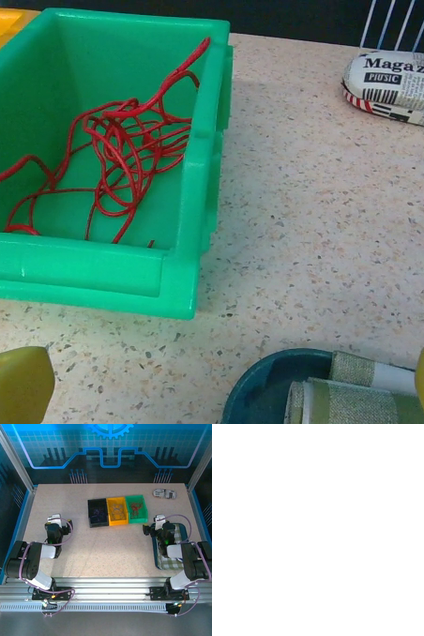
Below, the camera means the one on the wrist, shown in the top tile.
Does the robot need to move its hand up or down, as its camera sees things, to point at the green checked cloth seen at (x=348, y=417)? -> down
Does the robot need to move its hand up or down, as its camera sees things, to point at the teal tray seen at (x=268, y=412)? -> down
How deep is the green checked cloth seen at (x=348, y=417) relative to the fingertips, in the gripper's pointing direction in centimetres? -> approximately 2.2 cm
What's the left-right separation from the fingertips to the teal tray seen at (x=268, y=412) in centimetres? -> right 1.5 cm
How far do the fingertips need to slide left or right to match up with the green bin seen at (x=68, y=267) in centimetres? -> left 6.8 cm
